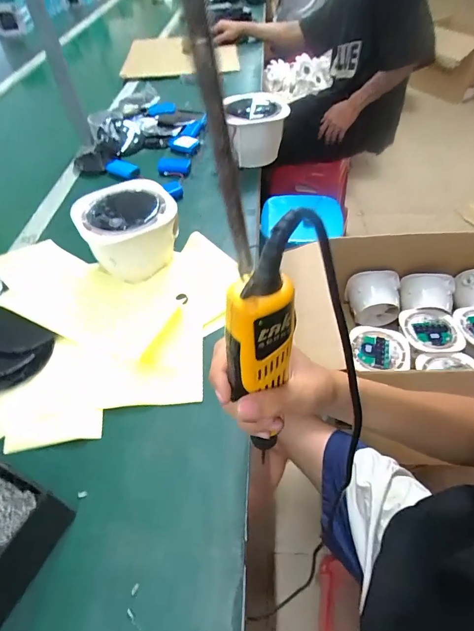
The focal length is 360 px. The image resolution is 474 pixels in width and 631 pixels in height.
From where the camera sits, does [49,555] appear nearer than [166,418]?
Yes

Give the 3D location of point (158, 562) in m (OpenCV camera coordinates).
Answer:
(-0.073, 0.231, 0.340)

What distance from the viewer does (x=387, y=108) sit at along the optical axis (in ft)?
4.183

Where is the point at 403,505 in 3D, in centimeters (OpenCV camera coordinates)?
(24.4, 27.9, 53.6)

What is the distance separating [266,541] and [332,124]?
130.0 centimetres

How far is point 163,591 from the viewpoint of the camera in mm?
324

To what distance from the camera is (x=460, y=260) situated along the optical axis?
3.189ft

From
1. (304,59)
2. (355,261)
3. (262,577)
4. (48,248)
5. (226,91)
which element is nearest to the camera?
(48,248)

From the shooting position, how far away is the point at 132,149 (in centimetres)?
91.8

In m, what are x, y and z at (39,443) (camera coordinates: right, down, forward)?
(-0.230, 0.148, 0.424)

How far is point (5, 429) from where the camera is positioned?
1.390ft

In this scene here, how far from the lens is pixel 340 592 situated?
31.62 inches

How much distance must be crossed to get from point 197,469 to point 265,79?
83.37 inches

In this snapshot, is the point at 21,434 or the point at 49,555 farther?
the point at 21,434

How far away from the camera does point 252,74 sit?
1.151 m

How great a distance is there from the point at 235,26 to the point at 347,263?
38.23 inches

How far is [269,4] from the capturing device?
1955 mm

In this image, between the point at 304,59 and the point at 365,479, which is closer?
the point at 365,479

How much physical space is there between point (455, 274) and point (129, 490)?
0.975 m

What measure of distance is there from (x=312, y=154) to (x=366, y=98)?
238 millimetres

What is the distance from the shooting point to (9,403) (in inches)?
17.38

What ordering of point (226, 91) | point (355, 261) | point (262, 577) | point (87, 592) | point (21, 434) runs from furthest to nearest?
point (226, 91) → point (355, 261) → point (262, 577) → point (21, 434) → point (87, 592)

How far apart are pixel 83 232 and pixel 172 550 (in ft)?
1.314
